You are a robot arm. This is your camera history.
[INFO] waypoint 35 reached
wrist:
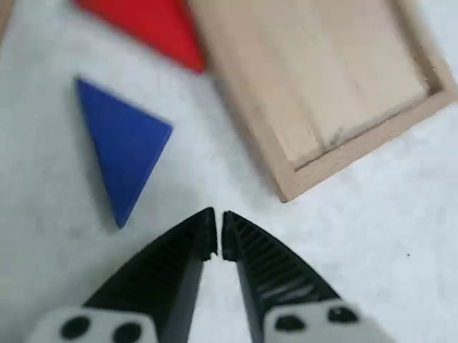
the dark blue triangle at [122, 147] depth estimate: 160 millimeters.
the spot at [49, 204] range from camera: 152 millimeters.
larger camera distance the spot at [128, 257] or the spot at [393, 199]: The spot at [393, 199].
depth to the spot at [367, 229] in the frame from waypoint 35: 181 millimeters.
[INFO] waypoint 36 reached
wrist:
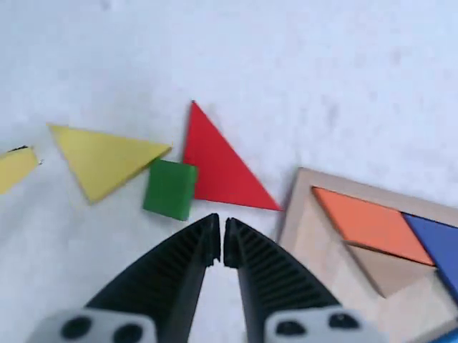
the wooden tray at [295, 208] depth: 214 millimeters.
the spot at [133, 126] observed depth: 248 millimeters.
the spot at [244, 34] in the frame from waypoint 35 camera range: 192 millimeters.
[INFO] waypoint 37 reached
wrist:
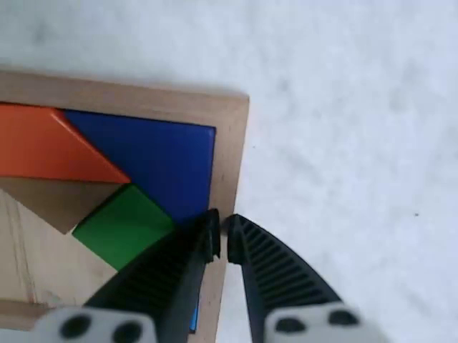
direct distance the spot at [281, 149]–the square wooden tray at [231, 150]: 20 millimeters.
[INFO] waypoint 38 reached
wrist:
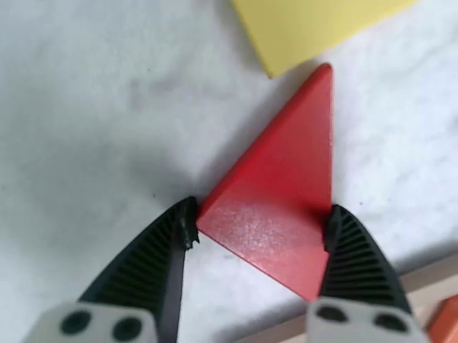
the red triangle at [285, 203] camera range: 124 millimeters.
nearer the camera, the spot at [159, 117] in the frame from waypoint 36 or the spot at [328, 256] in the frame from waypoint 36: The spot at [328, 256] in the frame from waypoint 36.
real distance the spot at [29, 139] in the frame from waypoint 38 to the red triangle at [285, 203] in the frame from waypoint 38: 102 millimeters.
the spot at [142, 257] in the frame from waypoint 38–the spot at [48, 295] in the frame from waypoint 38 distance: 94 millimeters.
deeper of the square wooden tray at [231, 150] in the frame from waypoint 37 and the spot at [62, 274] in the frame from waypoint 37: The spot at [62, 274] in the frame from waypoint 37.
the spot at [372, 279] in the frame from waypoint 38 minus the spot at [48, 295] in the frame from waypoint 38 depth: -69 millimeters.
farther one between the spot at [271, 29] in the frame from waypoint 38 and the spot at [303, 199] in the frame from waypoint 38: The spot at [303, 199] in the frame from waypoint 38.
